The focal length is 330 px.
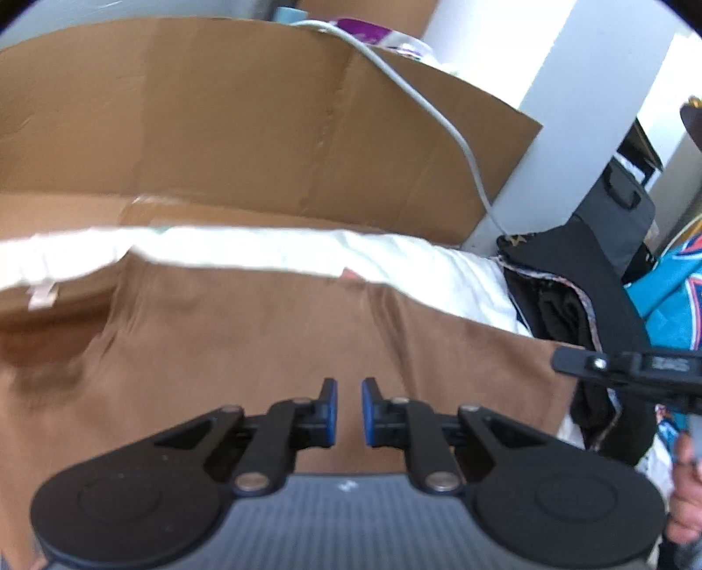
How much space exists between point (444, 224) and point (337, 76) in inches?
9.02

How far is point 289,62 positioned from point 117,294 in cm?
24.6

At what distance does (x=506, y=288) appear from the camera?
1.216 feet

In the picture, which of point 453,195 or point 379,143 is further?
point 453,195

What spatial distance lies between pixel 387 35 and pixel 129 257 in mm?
339

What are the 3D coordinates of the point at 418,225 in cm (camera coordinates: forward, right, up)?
(39.5, 9.5, 10.1)

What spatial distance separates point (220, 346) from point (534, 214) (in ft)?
1.44

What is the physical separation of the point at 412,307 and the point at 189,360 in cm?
19.1

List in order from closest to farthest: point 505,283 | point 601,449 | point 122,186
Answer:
point 601,449
point 122,186
point 505,283

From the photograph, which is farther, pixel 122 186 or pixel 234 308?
pixel 122 186

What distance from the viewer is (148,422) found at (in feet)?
0.51

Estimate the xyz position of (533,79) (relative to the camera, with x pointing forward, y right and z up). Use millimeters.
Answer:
(250, 214, 255)

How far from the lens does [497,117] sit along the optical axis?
0.27m

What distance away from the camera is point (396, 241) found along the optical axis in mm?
348

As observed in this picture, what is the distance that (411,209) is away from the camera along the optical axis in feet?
1.23

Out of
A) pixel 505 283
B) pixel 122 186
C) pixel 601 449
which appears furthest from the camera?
pixel 505 283

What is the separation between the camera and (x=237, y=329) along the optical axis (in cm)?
21.6

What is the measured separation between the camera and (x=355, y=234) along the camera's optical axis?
1.107ft

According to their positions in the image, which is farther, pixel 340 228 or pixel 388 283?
pixel 340 228

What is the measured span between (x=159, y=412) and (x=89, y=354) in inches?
2.62

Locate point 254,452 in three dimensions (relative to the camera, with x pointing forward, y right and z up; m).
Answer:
(0.068, -0.021, -0.034)

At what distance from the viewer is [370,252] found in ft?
1.07

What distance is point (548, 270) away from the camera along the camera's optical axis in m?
0.28
